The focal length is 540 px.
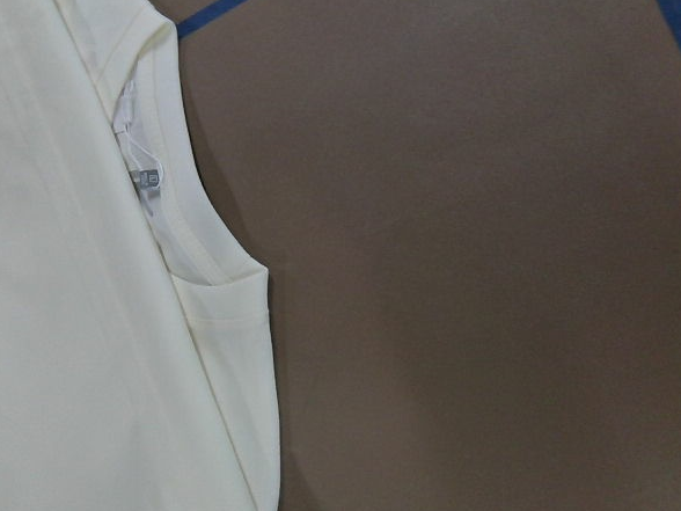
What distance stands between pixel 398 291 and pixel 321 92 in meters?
0.119

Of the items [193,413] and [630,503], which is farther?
[193,413]

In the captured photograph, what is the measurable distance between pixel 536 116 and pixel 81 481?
336 millimetres

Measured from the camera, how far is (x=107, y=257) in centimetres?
33.1

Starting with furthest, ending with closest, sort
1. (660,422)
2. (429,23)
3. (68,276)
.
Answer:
(68,276) > (429,23) > (660,422)

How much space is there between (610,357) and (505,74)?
5.72 inches

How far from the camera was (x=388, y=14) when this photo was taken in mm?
287

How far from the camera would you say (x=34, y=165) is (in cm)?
35.4

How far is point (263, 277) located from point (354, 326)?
59 mm

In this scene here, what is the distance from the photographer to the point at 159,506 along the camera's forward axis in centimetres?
31.5

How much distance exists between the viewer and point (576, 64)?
0.839 feet

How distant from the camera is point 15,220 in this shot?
1.174ft

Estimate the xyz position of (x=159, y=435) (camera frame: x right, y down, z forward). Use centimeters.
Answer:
(-10.6, 10.5, 31.8)

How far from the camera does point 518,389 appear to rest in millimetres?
258

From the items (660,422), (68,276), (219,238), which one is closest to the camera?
(660,422)

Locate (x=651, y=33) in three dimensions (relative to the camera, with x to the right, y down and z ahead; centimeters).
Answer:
(14.5, -10.4, 24.6)

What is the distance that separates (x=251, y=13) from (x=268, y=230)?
0.423 ft

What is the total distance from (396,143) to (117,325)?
201 millimetres

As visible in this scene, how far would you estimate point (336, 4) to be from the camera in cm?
29.6

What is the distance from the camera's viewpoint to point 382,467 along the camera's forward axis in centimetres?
27.7

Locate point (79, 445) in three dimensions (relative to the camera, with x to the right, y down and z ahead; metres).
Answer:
(-0.161, 0.117, 0.335)

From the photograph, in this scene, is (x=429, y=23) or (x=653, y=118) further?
(x=429, y=23)

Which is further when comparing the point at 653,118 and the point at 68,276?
the point at 68,276
